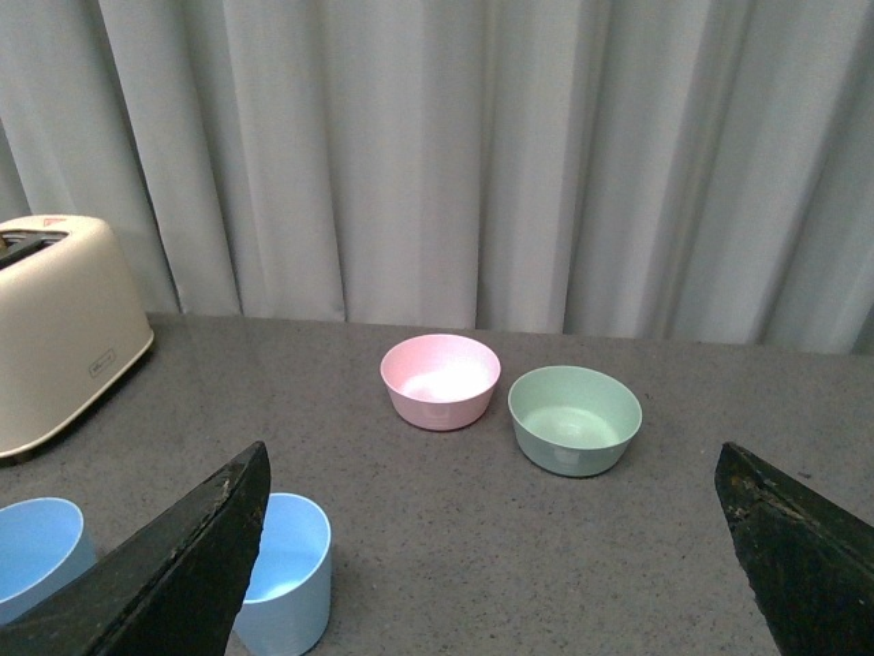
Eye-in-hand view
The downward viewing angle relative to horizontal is 29 deg.
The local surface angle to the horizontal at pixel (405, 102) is 89 deg.
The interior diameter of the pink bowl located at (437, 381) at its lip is 11.3 cm.
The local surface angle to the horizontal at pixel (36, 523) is 77 deg.
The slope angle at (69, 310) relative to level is 87 deg.
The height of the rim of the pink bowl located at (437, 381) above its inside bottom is 4.2 cm.
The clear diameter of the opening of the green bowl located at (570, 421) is 11.1 cm.
